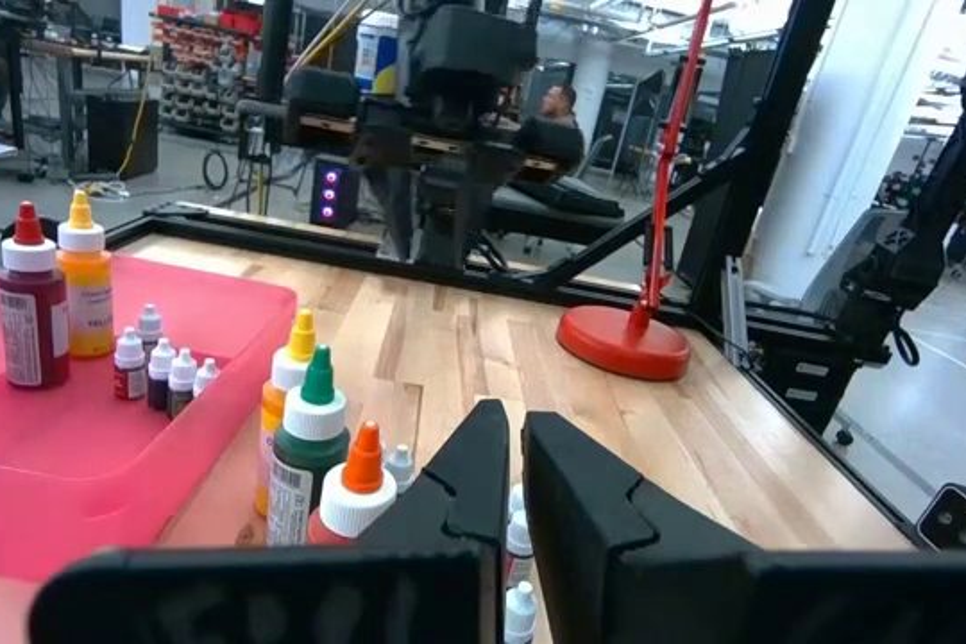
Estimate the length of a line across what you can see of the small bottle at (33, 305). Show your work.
Actual span ≈ 12.4 cm
Edges: (23, 202), (41, 388)
Span in pixels = √((41 − 23)² + (388 − 202)²) = 187 px
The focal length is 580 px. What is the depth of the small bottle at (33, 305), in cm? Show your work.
Depth = focal length × actual span / span in pixels = 580 × 12.4 / 187 = 38.5 cm
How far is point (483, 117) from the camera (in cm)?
32.8
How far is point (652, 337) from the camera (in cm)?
63.1
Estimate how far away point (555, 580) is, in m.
0.081
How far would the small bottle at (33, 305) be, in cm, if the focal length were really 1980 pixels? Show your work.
Depth = focal length × actual span / span in pixels = 1980 × 12.4 / 187 = 131.3 cm
